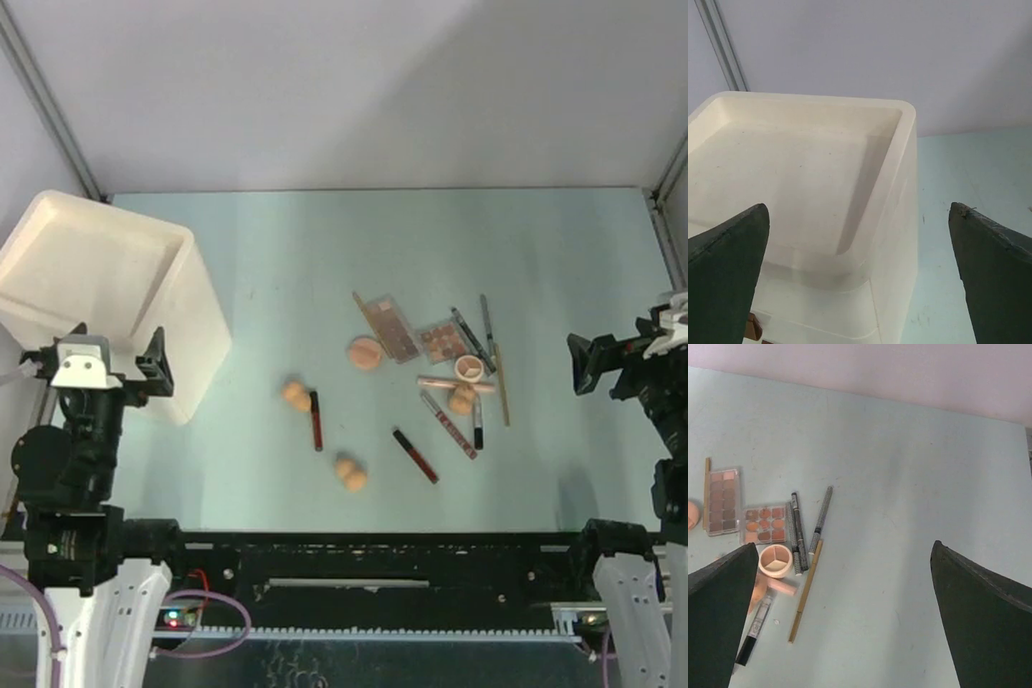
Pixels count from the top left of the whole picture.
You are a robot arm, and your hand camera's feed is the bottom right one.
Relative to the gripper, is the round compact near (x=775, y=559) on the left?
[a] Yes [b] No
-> a
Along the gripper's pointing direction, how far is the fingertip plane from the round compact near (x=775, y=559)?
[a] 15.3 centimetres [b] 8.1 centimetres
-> a
